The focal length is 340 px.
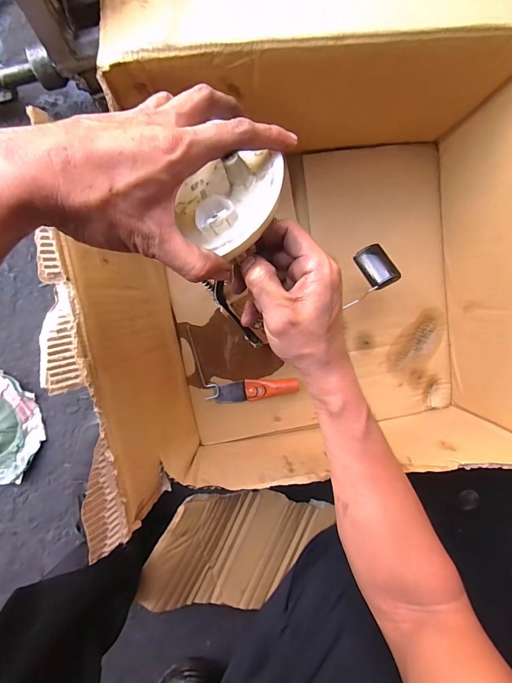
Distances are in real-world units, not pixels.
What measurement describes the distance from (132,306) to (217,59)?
254mm

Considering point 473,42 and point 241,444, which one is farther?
point 241,444

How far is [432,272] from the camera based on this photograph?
0.52 metres

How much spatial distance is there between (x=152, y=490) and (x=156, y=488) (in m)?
0.01

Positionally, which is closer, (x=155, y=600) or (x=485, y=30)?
(x=485, y=30)

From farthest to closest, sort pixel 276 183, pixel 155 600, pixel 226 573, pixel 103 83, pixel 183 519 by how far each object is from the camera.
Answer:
pixel 226 573 → pixel 155 600 → pixel 183 519 → pixel 103 83 → pixel 276 183

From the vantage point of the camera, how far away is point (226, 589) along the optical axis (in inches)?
21.67

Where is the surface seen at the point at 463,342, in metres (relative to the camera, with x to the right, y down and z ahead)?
(0.309, 0.001, 0.514)

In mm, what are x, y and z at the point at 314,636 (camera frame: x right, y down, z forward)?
(67, 340, 397)

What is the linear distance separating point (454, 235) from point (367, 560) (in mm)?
432

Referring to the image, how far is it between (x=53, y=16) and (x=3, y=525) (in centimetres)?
65.8

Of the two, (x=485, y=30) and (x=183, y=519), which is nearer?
(x=485, y=30)

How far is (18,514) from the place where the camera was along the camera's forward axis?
1.785 ft

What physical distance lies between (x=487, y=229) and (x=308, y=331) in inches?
12.93

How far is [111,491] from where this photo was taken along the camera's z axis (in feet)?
1.05

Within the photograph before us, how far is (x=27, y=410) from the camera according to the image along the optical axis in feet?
1.69

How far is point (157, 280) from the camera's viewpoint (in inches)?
18.63

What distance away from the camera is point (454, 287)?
50.6cm

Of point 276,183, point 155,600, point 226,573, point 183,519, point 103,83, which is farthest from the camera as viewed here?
point 226,573

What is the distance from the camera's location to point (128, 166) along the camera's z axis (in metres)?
0.19

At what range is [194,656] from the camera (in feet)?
1.94

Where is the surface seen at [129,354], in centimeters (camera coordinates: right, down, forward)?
(-13.9, 1.4, 37.7)

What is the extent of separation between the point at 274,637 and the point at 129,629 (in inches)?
11.46
